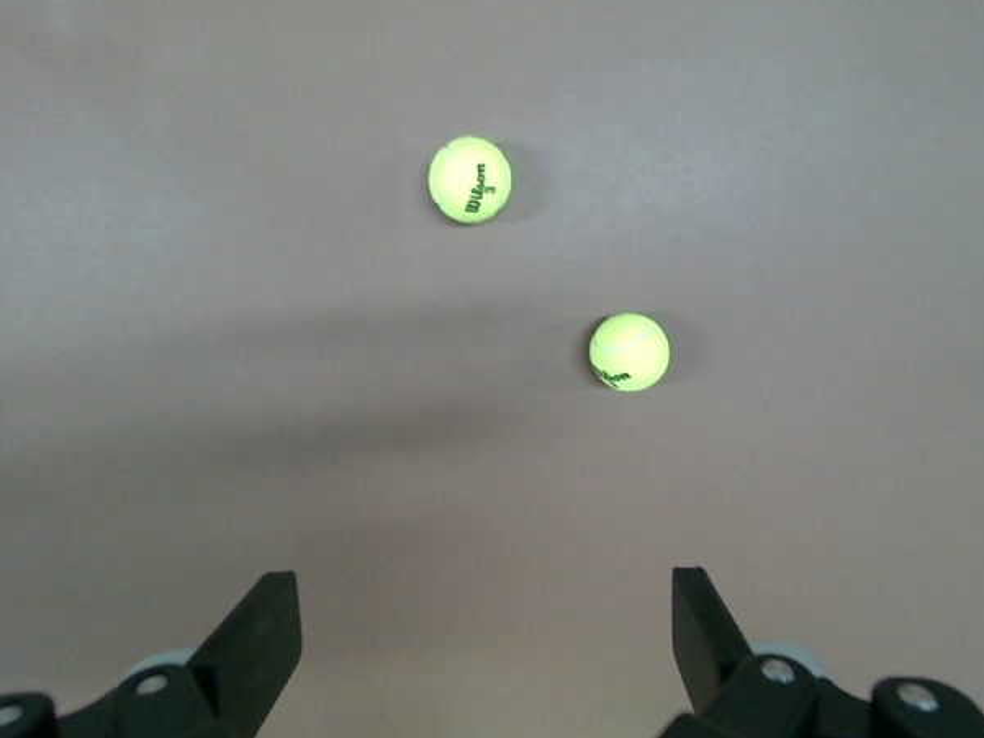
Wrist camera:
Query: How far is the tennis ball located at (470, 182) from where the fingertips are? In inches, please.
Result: 15.4 in
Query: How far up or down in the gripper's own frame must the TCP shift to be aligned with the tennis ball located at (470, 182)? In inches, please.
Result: 6.0 in up
